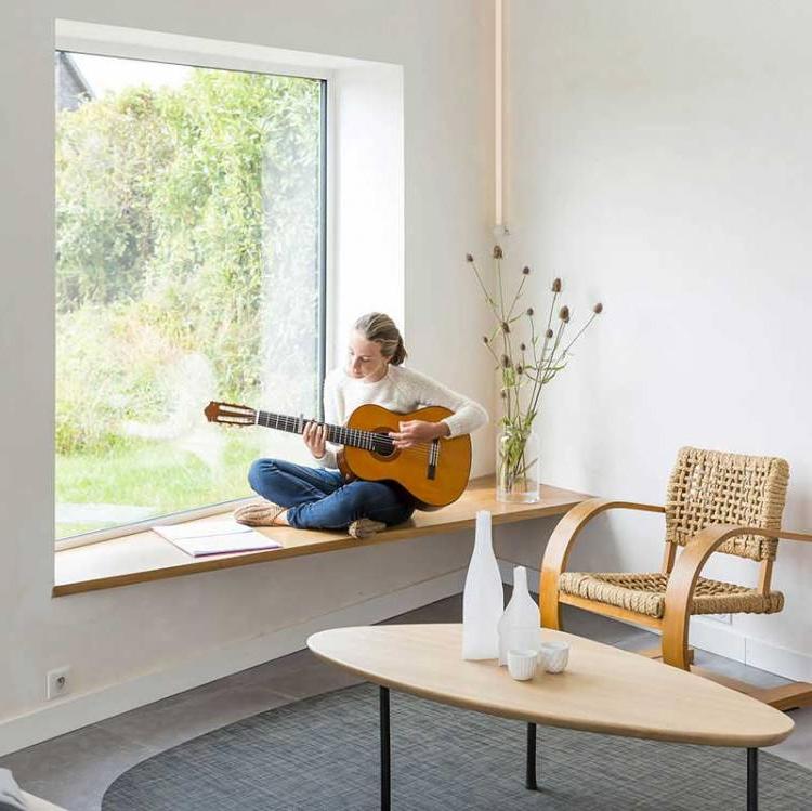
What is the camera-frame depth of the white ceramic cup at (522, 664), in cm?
273.2
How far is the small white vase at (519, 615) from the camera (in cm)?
279.1
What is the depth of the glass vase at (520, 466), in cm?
457.0
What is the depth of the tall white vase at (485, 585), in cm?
289.8
